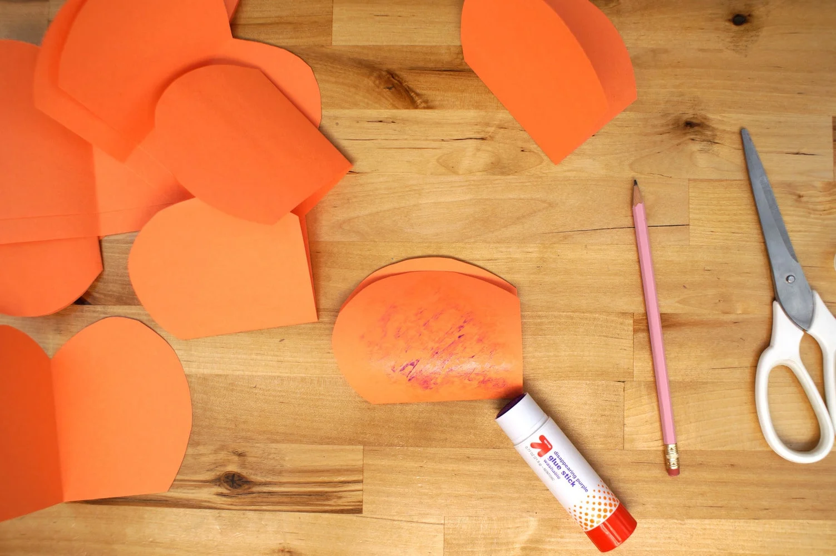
true width of the orange paper cutout at (x=242, y=143) (centimeters) ... 8.4
the glue stick at (x=565, y=472) real width (centimeters) ... 2.7
the pink pencil at (x=656, y=333) aperture needed (centimeters) ... 0.6
the orange paper cutout at (x=242, y=143) max extent (centimeters) ... 11.8
